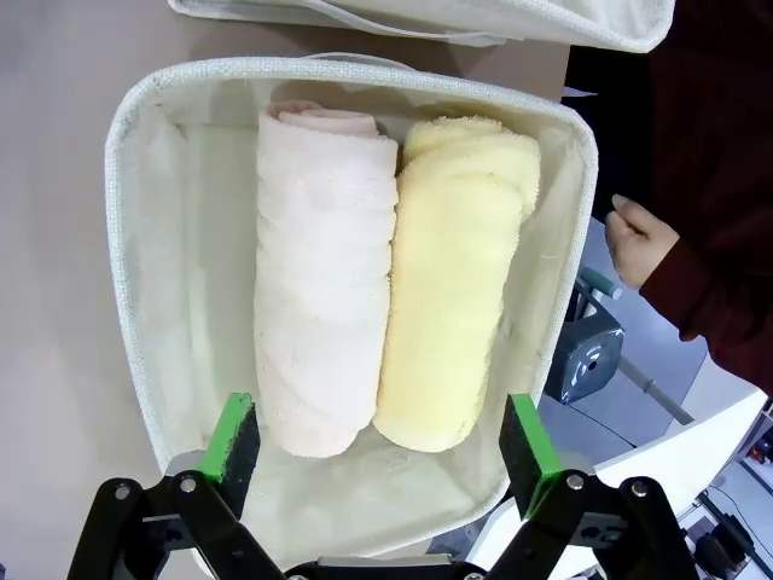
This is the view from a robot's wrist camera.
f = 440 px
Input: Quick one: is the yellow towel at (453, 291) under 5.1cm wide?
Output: No
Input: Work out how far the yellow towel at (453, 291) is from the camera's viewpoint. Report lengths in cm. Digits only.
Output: 23.6
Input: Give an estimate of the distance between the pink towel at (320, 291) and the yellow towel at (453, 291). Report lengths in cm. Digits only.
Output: 7.2
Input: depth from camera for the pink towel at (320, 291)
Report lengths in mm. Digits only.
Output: 217
